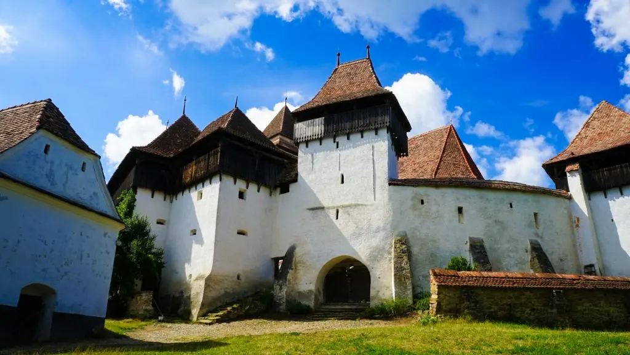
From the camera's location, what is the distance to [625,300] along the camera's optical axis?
14.1 meters

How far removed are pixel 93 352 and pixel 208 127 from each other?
16.3 meters

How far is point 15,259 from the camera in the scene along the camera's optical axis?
11.4m

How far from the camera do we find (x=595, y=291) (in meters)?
14.1

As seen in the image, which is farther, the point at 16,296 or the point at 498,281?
the point at 498,281

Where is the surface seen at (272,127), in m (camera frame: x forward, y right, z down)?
(33.34, -2.93, -3.47)

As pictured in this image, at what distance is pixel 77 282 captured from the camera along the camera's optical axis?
43.3ft

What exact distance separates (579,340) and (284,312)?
11747 millimetres

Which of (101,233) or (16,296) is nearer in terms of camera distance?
(16,296)

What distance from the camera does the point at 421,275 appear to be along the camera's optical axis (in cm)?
1923

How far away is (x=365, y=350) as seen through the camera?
10.2 meters

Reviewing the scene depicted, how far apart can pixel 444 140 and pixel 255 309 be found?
44.1 ft

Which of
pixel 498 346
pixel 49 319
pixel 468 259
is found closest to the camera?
pixel 498 346

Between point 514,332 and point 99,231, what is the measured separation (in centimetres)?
1172

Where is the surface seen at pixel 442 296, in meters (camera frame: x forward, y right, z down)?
(14.15, 3.77, 3.53)

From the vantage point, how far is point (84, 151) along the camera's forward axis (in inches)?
567

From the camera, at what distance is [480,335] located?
11336 mm

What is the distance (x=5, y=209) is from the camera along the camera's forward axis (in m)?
11.3

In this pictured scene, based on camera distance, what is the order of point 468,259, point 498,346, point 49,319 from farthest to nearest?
point 468,259
point 49,319
point 498,346

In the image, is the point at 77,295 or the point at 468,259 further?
the point at 468,259

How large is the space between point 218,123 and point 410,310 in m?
13.0

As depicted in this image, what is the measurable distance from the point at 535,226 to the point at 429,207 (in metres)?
4.50

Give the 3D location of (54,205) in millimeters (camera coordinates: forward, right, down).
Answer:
(12633, -6871, 746)
